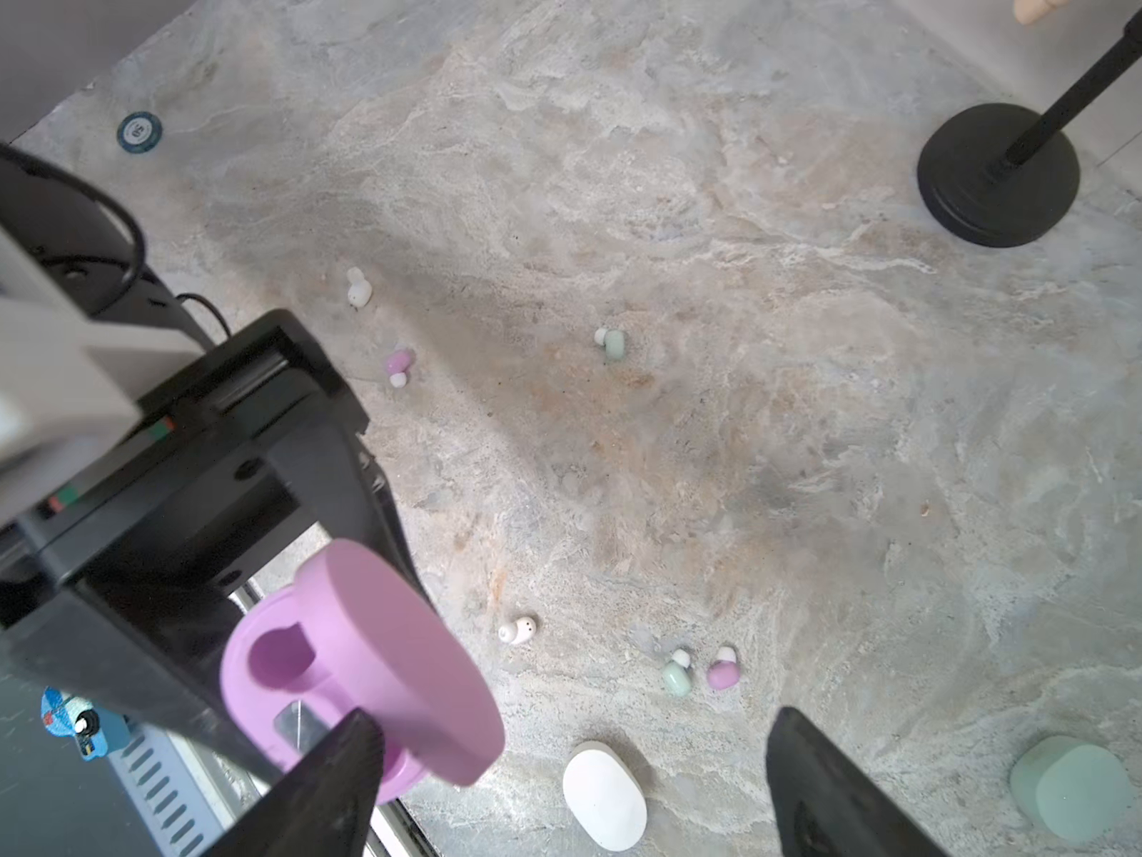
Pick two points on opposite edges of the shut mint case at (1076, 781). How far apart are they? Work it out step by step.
True span ≈ 6.2 cm
Edge pixels: (1034, 824), (1107, 750)
Span in pixels = √((1107 - 1034)² + (824 - 750)²) = 104 px
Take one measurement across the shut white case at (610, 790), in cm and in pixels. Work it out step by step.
True span ≈ 4.4 cm
Edge pixels: (574, 818), (632, 775)
Span in pixels = √((632 - 574)² + (818 - 775)²) = 72 px
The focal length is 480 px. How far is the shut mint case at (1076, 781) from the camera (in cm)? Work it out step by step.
Distance from the camera = focal length · true span / span in pixels = 480 · 6.2 / 104 = 28.6 cm
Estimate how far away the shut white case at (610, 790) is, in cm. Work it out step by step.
Distance from the camera = focal length · true span / span in pixels = 480 · 4.4 / 72 = 29.3 cm
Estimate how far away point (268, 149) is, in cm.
43.3
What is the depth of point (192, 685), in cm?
11.4
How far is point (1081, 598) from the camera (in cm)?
33.3
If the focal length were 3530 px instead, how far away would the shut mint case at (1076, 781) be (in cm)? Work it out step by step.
Distance from the camera = focal length · true span / span in pixels = 3530 · 6.2 / 104 = 210.4 cm
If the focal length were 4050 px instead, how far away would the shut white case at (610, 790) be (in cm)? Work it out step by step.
Distance from the camera = focal length · true span / span in pixels = 4050 · 4.4 / 72 = 247.5 cm
